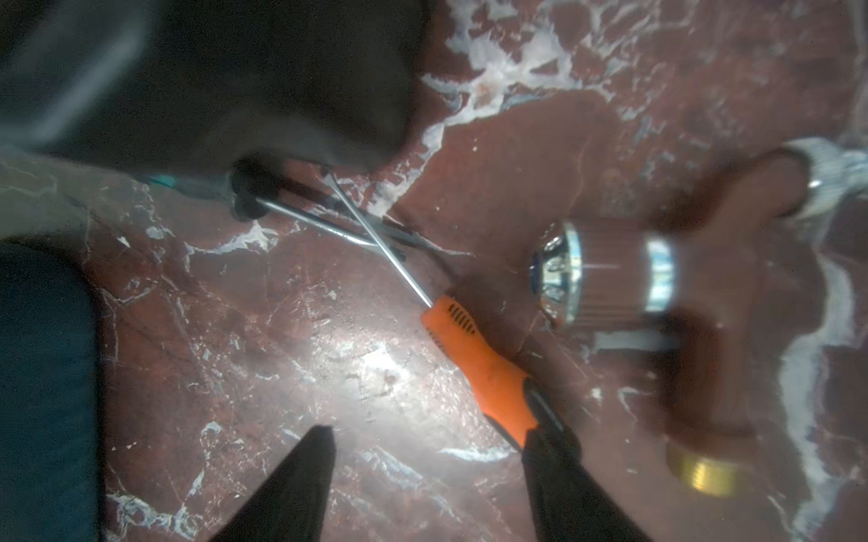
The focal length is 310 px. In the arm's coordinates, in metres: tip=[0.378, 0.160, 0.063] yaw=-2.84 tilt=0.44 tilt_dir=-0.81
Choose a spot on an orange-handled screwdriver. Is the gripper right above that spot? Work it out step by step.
Orange-handled screwdriver: pixel (516, 409)
Going straight down, the gripper lands at: (451, 373)
Gap right in the image ~ 0.027 m
Gap up in the image ~ 0.004 m
Image right, in the arm's axes = (cos(yaw), sin(yaw)) = (cos(-2.84), sin(-2.84)) = (-0.955, -0.297)
Image up, in the arm's axes = (-sin(yaw), cos(yaw)) = (0.297, -0.955)
Move = gap right * image right + gap up * image up = 0.027 * (-0.955, -0.297) + 0.004 * (0.297, -0.955) = (-0.025, -0.012) m
Goal = tip + move = (0.378, 0.160) + (-0.025, -0.012) = (0.353, 0.148) m
Distance to move = sqrt((-0.025)**2 + (-0.012)**2) = 0.028 m
Lined up (within 0.02 m)? 0.028 >= 0.02, so no
